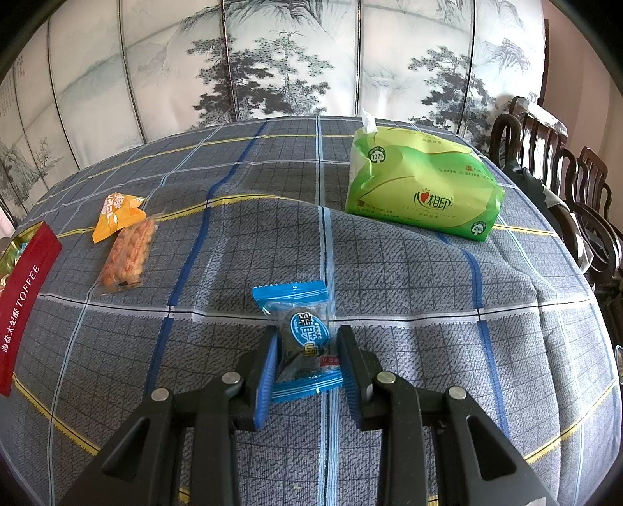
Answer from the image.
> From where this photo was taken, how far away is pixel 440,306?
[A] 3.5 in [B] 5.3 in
B
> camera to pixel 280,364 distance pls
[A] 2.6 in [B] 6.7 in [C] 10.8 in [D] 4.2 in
D
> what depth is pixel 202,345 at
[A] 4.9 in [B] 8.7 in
A
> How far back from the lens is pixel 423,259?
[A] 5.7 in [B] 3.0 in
A
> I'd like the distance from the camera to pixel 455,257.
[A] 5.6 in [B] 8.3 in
A
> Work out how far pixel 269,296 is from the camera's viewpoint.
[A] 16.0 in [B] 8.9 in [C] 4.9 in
C
